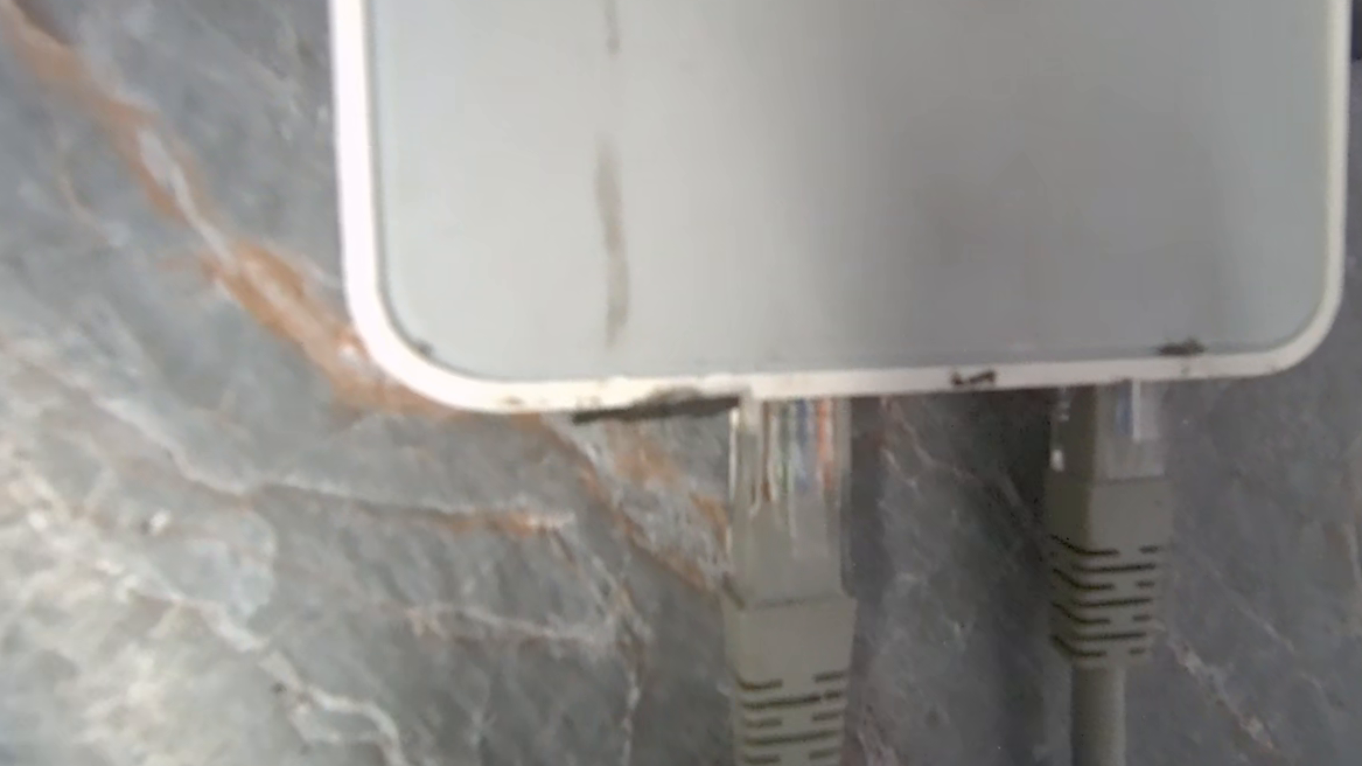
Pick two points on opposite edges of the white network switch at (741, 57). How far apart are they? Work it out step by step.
Physical size ≈ 10.5 cm
Edges: (334, 57), (1348, 57)
Size in pixels = 1348 − 334 = 1014 px
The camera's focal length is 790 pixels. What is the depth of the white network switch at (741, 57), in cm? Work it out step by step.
Depth = focal length × physical size / size in pixels = 790 × 10.5 / 1014 = 8.2 cm
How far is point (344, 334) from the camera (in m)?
0.08
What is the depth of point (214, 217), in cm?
7.9
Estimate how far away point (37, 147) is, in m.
0.07
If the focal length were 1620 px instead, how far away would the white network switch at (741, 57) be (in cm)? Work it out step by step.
Depth = focal length × physical size / size in pixels = 1620 × 10.5 / 1014 = 16.8 cm
